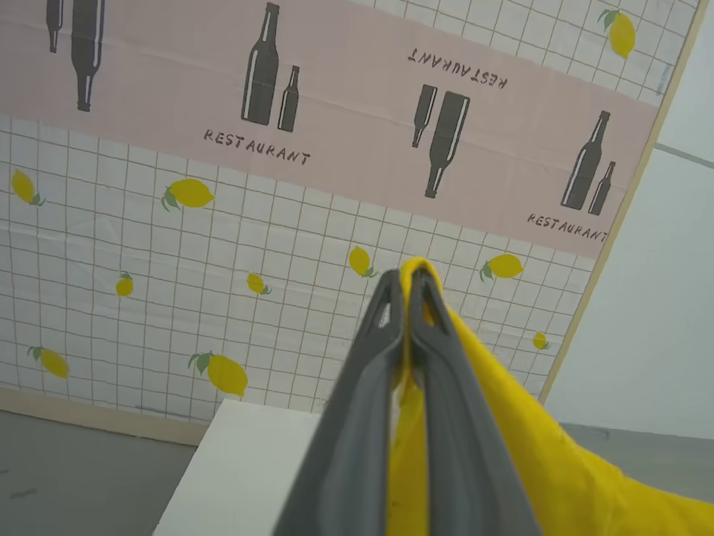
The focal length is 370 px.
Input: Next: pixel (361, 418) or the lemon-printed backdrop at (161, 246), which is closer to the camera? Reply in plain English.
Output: Weighing pixel (361, 418) against the lemon-printed backdrop at (161, 246) for camera distance, the nearer is pixel (361, 418).
